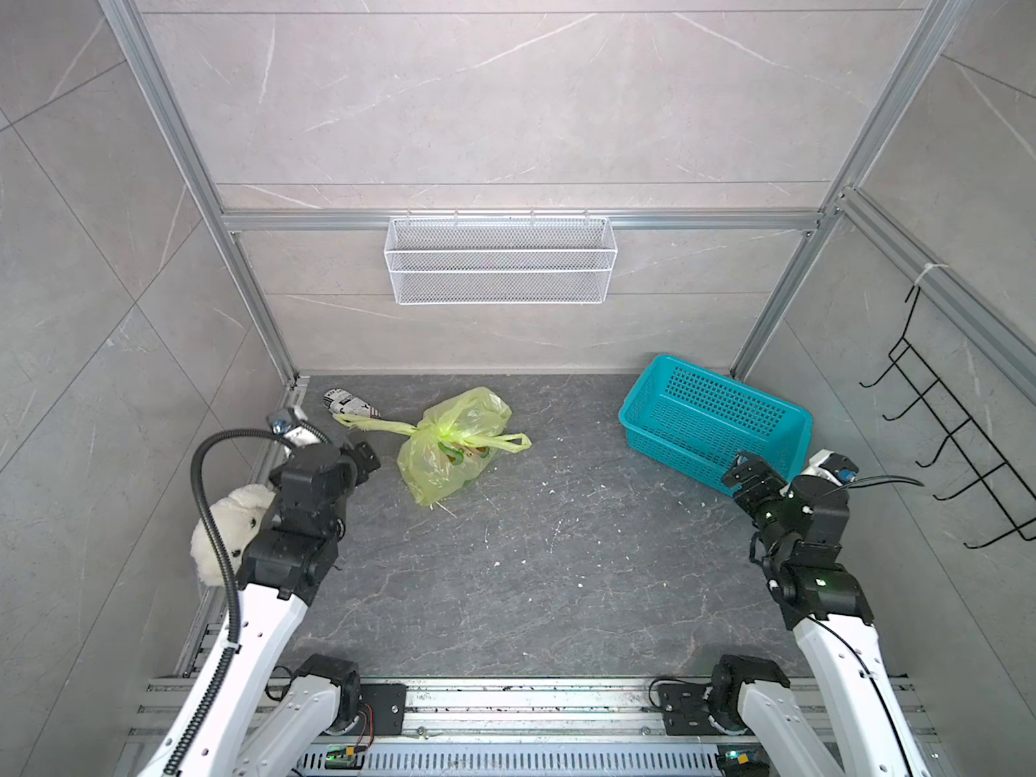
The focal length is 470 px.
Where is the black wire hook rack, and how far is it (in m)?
(1030, 519), 0.587 m
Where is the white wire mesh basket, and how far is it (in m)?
(555, 265), 0.901 m
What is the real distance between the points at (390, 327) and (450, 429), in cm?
35.0
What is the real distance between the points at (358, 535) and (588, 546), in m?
0.461
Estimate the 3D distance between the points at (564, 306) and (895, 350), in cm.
61.7
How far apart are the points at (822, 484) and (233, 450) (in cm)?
106.5
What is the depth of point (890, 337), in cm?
81.3
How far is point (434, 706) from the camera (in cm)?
77.1
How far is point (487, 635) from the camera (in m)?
0.832
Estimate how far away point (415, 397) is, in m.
1.191
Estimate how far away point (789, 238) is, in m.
0.982
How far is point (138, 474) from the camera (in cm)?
75.6
